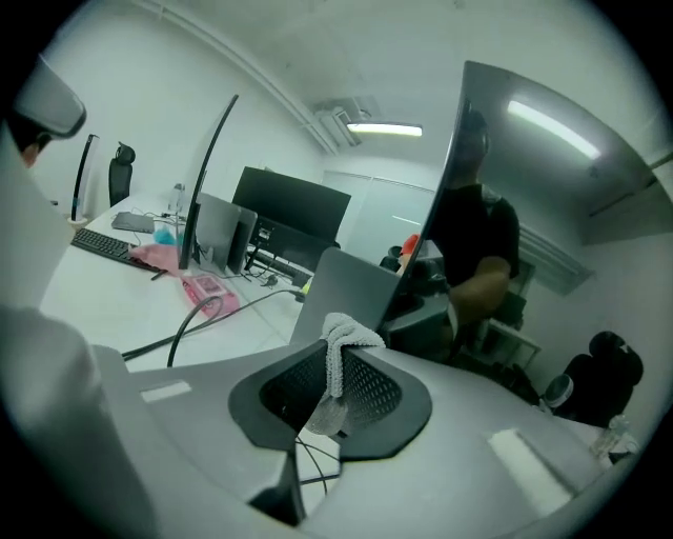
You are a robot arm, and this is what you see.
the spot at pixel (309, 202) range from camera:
67.0 centimeters.
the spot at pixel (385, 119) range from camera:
235.9 centimeters.
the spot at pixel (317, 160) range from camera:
315.4 centimeters.
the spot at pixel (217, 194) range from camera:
191.9 centimeters.
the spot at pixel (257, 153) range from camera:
211.6 centimeters.
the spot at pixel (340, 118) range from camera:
217.8 centimeters.
